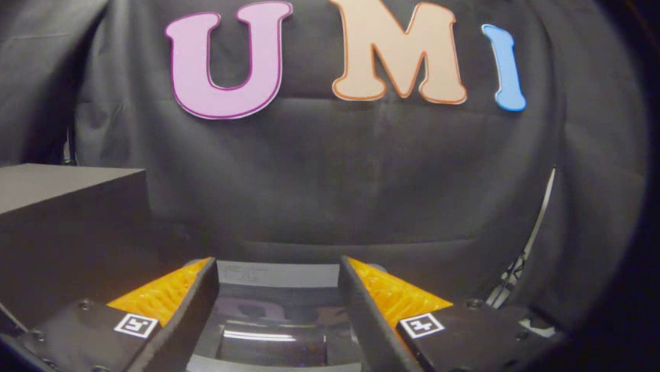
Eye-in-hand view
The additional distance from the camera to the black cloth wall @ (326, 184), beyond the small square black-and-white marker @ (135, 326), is 47.4 cm.
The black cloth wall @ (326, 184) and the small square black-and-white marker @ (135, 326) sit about 48.2 cm from each other.
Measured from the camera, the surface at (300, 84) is 44.8 cm away.
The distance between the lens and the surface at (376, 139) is 50.3 cm.
